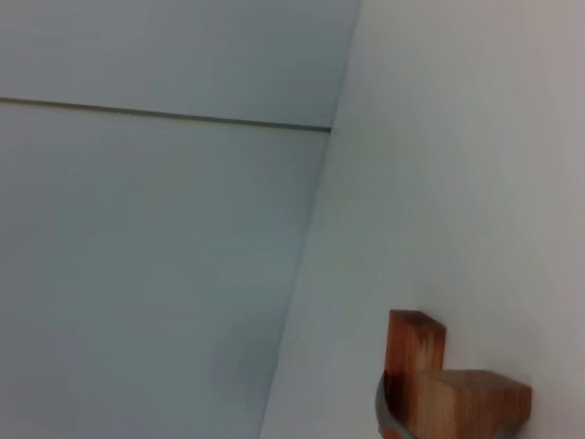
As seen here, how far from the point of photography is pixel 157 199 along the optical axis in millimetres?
500

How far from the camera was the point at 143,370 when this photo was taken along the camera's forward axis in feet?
1.921

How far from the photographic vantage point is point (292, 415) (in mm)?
554

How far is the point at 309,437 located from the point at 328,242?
150 mm

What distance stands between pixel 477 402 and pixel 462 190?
10.1cm

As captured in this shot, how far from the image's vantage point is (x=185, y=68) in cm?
45.2

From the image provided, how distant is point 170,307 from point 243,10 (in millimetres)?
254

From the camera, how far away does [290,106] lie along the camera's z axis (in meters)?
0.480

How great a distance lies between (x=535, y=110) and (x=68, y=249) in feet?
1.249

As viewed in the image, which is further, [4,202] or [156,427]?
[156,427]

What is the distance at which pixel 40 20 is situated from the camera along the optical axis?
1.377 ft

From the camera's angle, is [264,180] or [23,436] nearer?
[264,180]

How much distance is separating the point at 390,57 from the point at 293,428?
12.56 inches

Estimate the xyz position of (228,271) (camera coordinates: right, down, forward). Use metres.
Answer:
(-0.053, 0.044, 0.546)

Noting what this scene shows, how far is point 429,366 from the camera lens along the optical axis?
291mm

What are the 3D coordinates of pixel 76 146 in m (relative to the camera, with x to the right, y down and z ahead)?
(-0.154, -0.052, 0.468)

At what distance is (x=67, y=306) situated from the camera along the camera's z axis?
0.536 m

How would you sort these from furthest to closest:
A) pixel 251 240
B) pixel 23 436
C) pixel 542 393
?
pixel 23 436 > pixel 251 240 > pixel 542 393

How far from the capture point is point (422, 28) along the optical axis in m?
0.346

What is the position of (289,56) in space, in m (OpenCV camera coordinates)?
(-0.002, -0.115, 0.461)

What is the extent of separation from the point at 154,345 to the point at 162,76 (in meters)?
0.244

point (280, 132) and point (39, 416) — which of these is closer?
point (280, 132)

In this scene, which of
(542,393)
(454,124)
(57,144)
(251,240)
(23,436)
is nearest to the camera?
(542,393)
